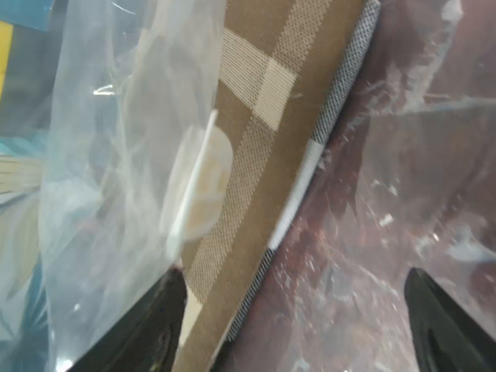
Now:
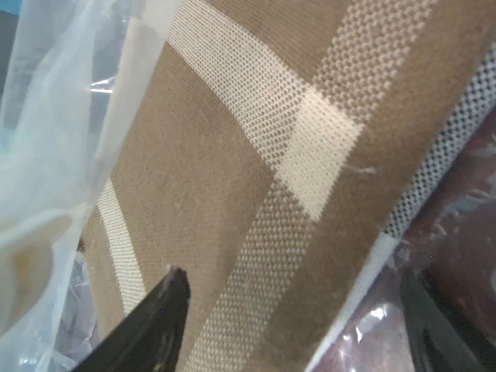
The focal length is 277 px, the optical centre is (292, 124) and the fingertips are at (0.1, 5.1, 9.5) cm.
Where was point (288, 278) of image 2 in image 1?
[262, 167]
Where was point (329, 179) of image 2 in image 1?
[282, 105]
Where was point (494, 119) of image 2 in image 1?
[367, 73]
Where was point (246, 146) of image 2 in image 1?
[235, 100]
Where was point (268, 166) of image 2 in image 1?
[249, 107]
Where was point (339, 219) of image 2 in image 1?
[287, 125]
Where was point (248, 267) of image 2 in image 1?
[238, 169]
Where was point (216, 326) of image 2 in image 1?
[220, 211]
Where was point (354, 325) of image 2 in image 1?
[305, 212]
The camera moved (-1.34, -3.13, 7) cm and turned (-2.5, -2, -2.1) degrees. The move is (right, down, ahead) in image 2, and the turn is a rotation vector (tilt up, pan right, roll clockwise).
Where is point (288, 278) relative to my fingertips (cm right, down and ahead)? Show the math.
In image 1: (262, 167)
Lens distortion: small
Without the rotation = (262, 167) rotated by (2.5, 2, 2.1) degrees = (271, 154)
Disparity in y = 154 - 278 = -124 px
Pixels from centre = 154 - 124 = 30 px
Depth = (focal length * move down - pixels from centre * move ahead) / disparity = (277 * (-3.13) - 30 * 7) / (-124) = (-867.01 - 210) / (-124) = -1077.01 / (-124) = 8.7 cm
Right of the camera: about -0.1 cm
Down from the camera: about 4.5 cm
Offset = (right, down, depth) - fingertips = (-0.1, 4.5, 8.7) - (0.1, 5.1, 9.5) = (-0.2, -0.6, -0.8) cm
Between the fingers? yes
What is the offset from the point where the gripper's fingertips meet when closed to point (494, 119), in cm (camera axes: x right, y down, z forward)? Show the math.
In image 1: (367, 73)
Lens distortion: small
Without the rotation = (367, 73) rotated by (2.5, 2, 2.1) degrees = (380, 63)
Disparity in x = 380 - 494 = -114 px
Pixels from centre = 380 - 292 = 88 px
Depth = (focal length * move right - pixels from centre * move ahead) / disparity = (277 * (-1.34) - 88 * 7) / (-114) = (-371.18 - 616) / (-114) = -987.18 / (-114) = 8.7 cm
Right of the camera = (x - centre x) * depth / focal length = (494 - 292) * 8.7 / 277 = 6.3 cm
Down from the camera = (y - centre y) * depth / focal length = (119 - 124) * 8.7 / 277 = -0.2 cm
Offset = (right, down, depth) - fingertips = (6.3, -0.2, 8.7) - (0.1, 5.1, 9.5) = (6.2, -5.3, -0.8) cm
Between the fingers? no
